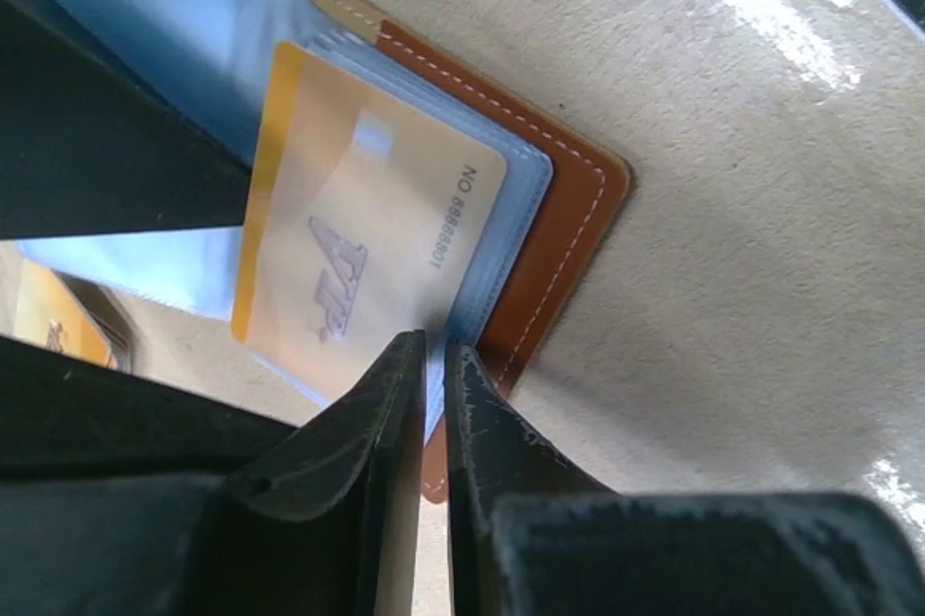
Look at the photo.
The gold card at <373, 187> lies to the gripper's left.
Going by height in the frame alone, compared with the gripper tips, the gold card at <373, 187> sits higher.
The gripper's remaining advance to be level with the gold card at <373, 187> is 2.1 cm.
